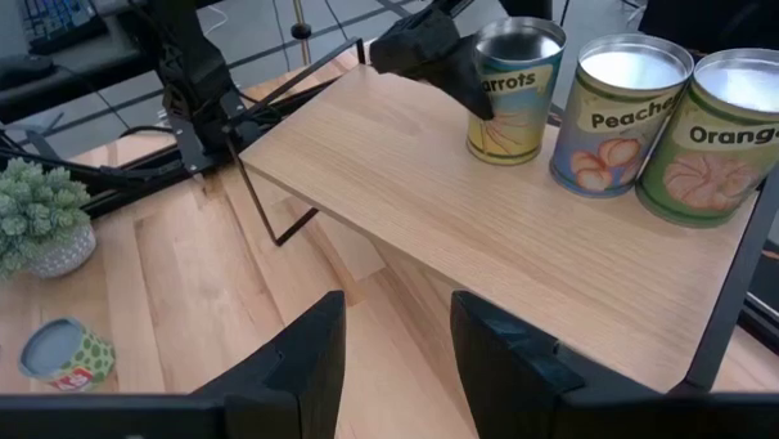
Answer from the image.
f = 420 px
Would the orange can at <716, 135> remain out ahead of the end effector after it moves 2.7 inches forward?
yep
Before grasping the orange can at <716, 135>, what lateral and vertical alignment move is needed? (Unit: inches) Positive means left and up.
-7.8, +0.9
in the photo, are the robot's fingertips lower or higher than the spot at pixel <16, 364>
higher
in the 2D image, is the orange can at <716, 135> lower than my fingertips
nope
